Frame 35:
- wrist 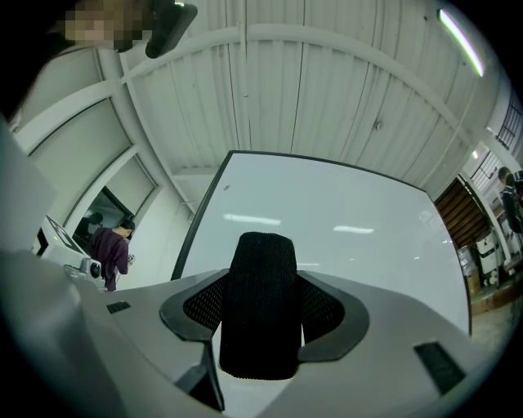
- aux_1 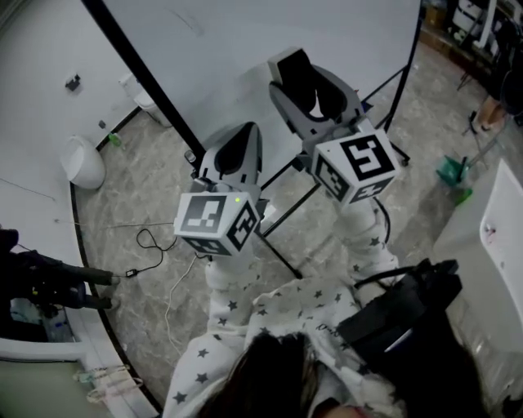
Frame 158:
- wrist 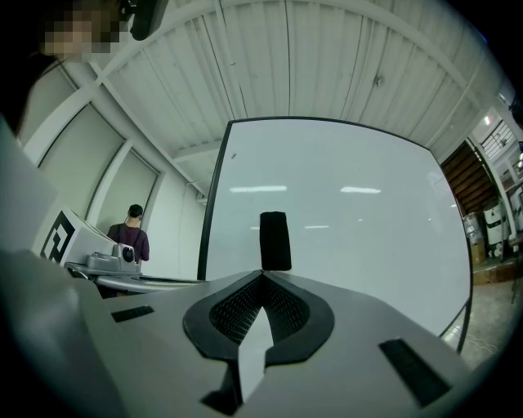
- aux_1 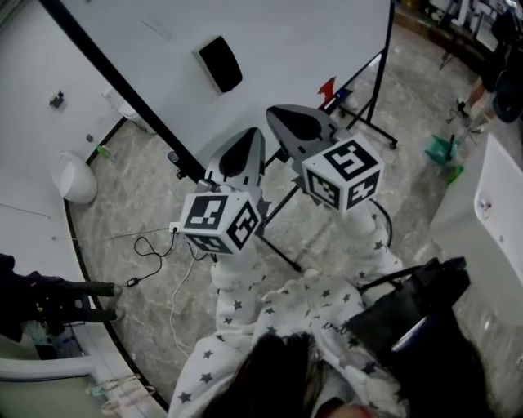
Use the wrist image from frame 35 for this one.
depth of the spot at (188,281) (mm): 78
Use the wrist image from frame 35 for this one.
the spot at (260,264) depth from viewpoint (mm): 99
